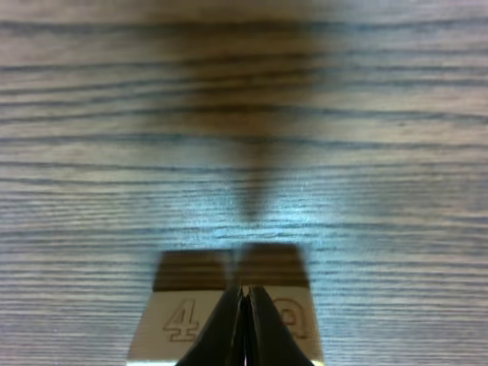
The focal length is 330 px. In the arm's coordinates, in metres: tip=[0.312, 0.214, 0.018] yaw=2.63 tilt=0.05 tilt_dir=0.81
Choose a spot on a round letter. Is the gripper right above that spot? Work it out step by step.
Round letter: at (293, 317)
Spot straight below the gripper: (244, 247)
Gap right in the picture ≈ 0.017 m
Gap up in the picture ≈ -0.018 m
Picture right, in the arm's axes = (cos(yaw), sin(yaw)) = (cos(2.63), sin(2.63)) = (-0.872, 0.490)
Picture up, in the arm's axes = (-sin(yaw), cos(yaw)) = (-0.490, -0.872)
Move = gap right * picture right + gap up * picture up = 0.017 * (-0.872, 0.490) + (-0.018) * (-0.490, -0.872) = (-0.006, 0.024) m
Goal = tip + move = (0.312, 0.214) + (-0.006, 0.024) = (0.306, 0.238) m
Length of the move = sqrt((-0.006)^2 + 0.024^2) = 0.025 m
Lined up (within 0.02 m)? 0.025 >= 0.02, so no
